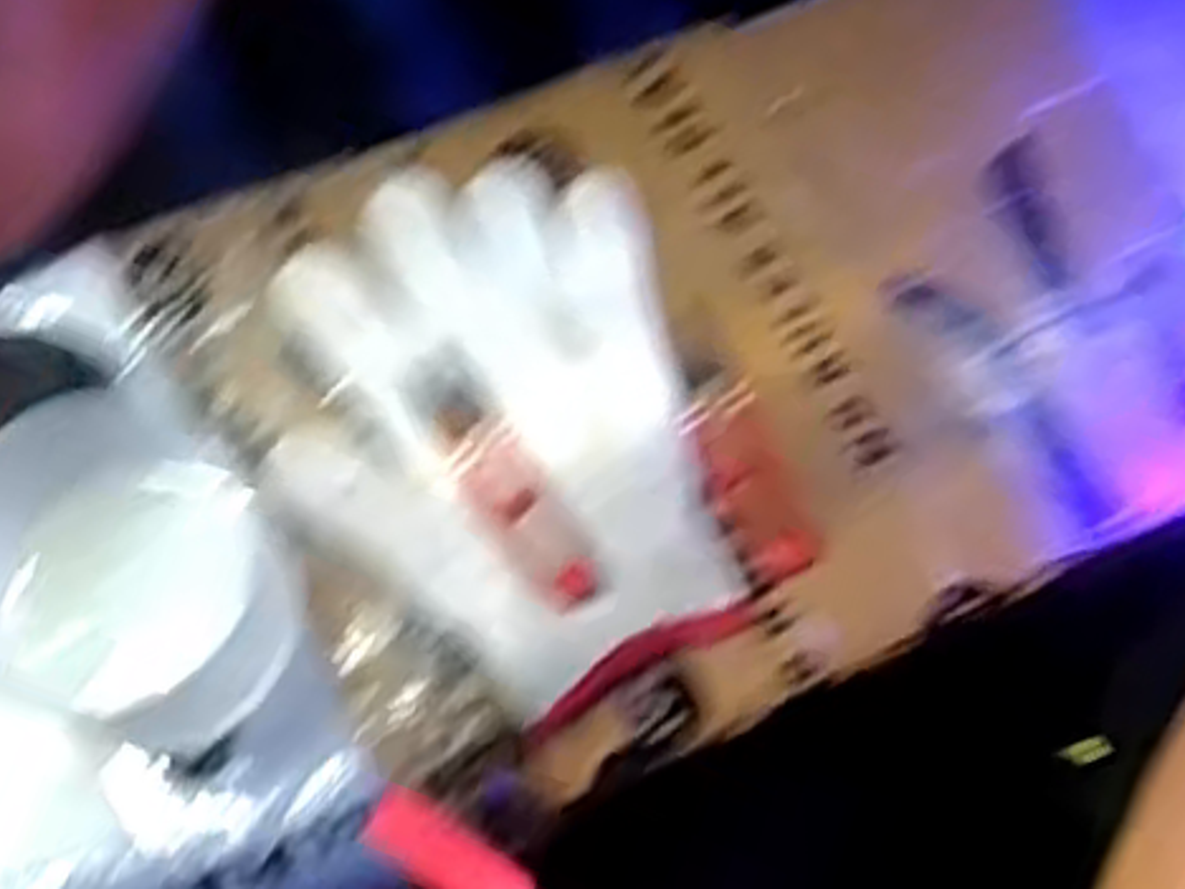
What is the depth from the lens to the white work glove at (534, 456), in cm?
55.8
